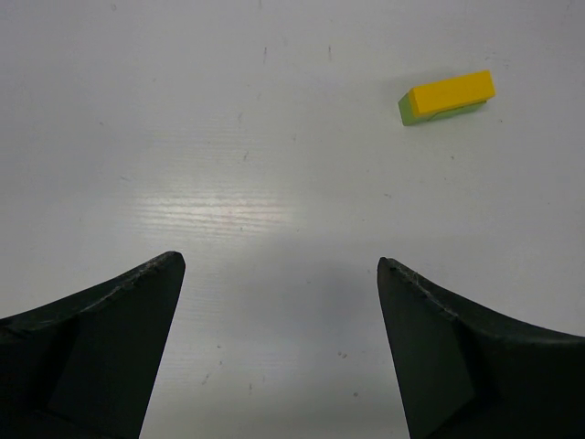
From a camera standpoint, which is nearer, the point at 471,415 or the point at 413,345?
the point at 471,415

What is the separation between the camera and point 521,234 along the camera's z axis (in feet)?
1.183

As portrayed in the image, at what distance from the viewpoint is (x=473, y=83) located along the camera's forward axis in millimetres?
326

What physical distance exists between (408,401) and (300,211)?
251mm

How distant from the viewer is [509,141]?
364 mm

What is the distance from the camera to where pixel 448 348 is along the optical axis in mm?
81

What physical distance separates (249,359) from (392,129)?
265 mm

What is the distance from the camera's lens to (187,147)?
346 mm

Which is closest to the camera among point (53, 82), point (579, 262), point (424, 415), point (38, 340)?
point (38, 340)

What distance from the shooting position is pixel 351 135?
0.355m

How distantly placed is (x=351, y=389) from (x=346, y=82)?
11.83 inches

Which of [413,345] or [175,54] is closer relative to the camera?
[413,345]

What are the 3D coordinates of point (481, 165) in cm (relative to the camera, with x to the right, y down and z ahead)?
(19.1, -5.9, 36.1)

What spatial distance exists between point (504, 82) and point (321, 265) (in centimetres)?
26.6

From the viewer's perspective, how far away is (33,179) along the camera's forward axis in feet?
1.101

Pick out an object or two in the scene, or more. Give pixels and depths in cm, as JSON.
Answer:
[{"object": "yellow-green bar", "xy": [446, 96], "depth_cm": 32.4}]

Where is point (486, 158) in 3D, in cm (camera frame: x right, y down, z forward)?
(19.7, -6.5, 36.2)

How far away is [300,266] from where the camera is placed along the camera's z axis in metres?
0.347
